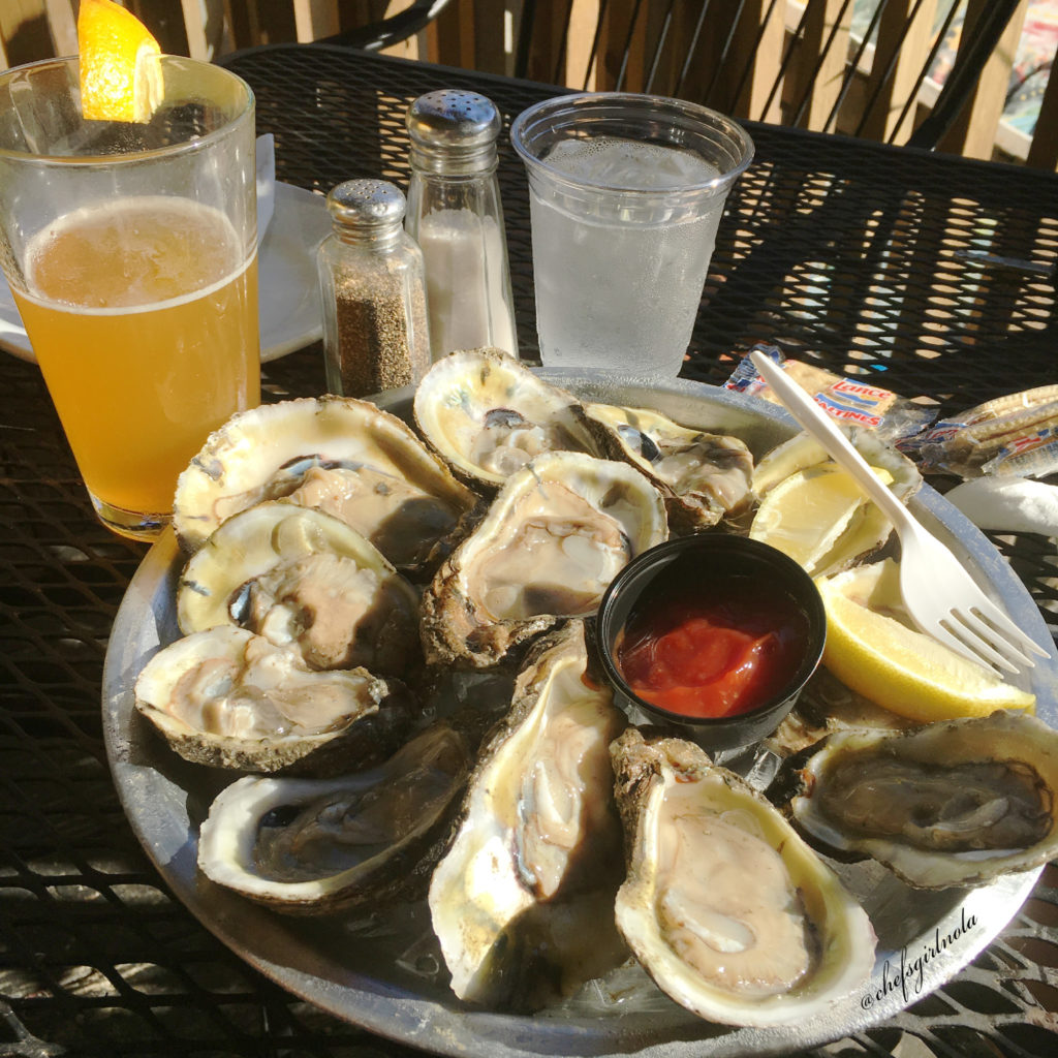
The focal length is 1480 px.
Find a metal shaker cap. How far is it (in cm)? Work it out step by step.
Pixel: (452, 127)
Edges: (407, 130), (501, 124)
Size in pixels = √((501 - 407)² + (130 - 124)²) = 94 px
Physical size ≈ 3.5 cm
Distance from the camera = focal length × physical size / size in pixels = 1480 × 3.5 / 94 = 55.1 cm
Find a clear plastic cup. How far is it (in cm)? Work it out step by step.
Pixel: (623, 223)
Edges: (609, 371), (635, 94)
Size in pixels = √((635 - 609)² + (371 - 94)²) = 278 px
Physical size ≈ 11.4 cm
Distance from the camera = focal length × physical size / size in pixels = 1480 × 11.4 / 278 = 60.7 cm
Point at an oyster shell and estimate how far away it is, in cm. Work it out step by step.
Pixel: (537, 840)
Edges: (509, 1005), (572, 621)
Size in pixels = √((572 - 509)² + (1005 - 621)²) = 389 px
Physical size ≈ 11.4 cm
Distance from the camera = focal length × physical size / size in pixels = 1480 × 11.4 / 389 = 43.4 cm
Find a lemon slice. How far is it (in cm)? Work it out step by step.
Pixel: (902, 654)
Edges: (816, 582), (985, 715)
Size in pixels = √((985 - 816)² + (715 - 582)²) = 215 px
Physical size ≈ 7.0 cm
Distance from the camera = focal length × physical size / size in pixels = 1480 × 7.0 / 215 = 48.2 cm
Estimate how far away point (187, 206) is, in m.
0.52
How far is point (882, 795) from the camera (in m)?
0.45
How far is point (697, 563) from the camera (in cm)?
49.1
